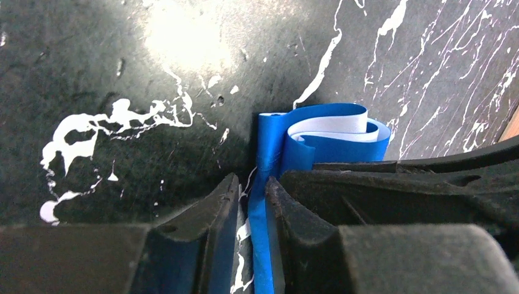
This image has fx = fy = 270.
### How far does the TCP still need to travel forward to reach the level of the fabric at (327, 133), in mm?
about 19 millimetres

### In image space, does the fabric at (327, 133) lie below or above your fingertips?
above

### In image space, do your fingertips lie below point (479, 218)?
no

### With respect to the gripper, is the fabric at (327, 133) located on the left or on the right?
right

